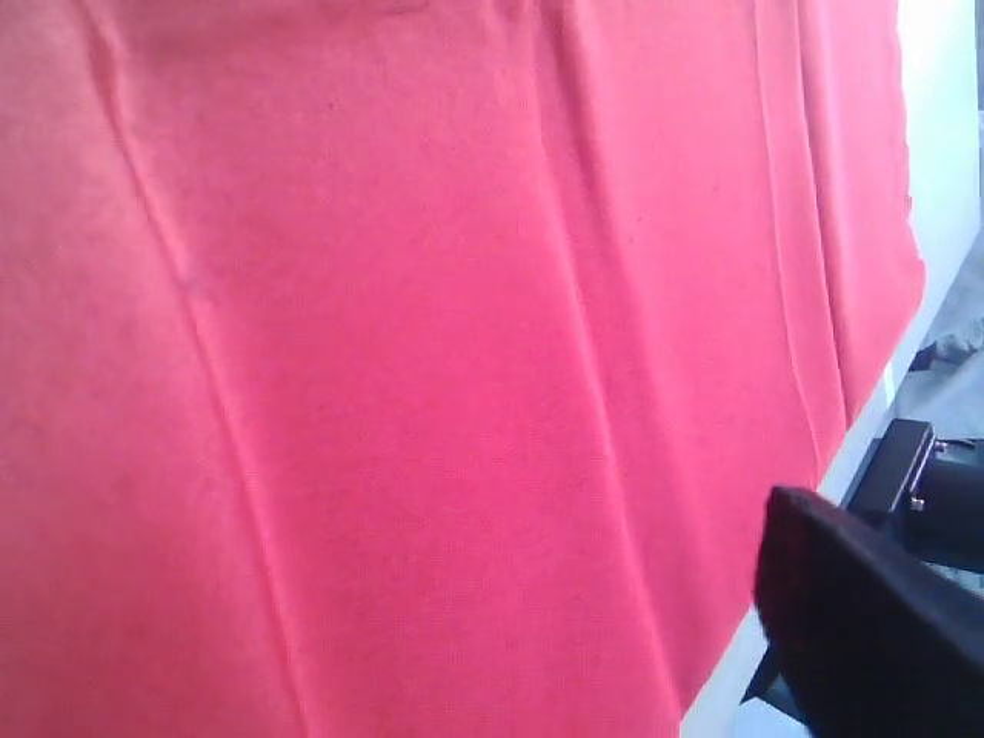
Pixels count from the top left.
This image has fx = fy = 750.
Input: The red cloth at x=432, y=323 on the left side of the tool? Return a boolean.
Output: true
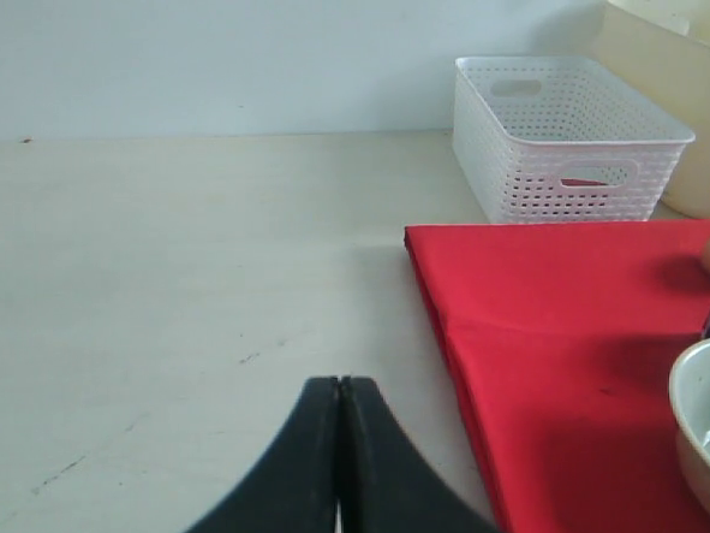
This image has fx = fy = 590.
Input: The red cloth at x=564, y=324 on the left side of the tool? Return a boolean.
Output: false
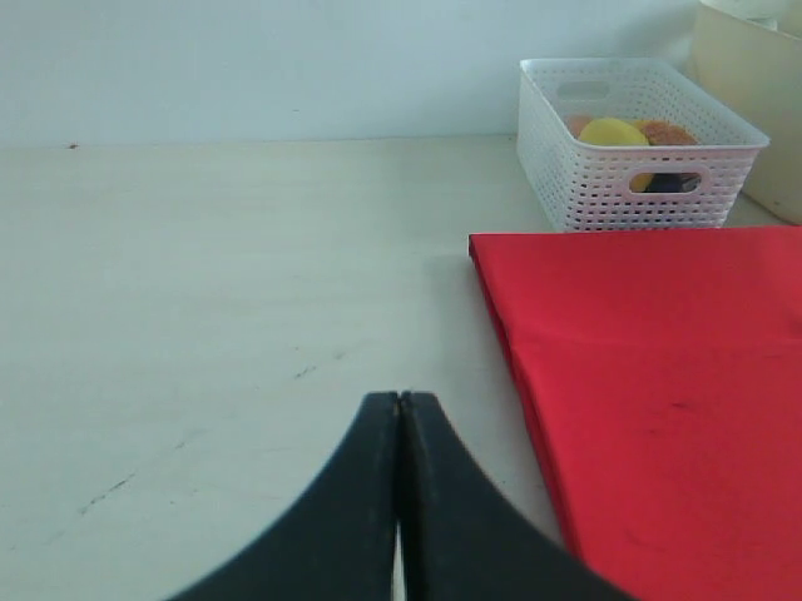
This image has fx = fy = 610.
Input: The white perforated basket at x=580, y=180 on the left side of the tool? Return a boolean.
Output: false
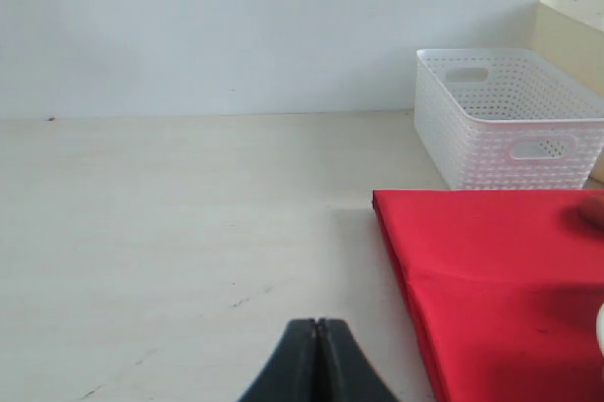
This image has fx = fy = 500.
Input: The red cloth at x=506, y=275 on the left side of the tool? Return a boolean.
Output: false
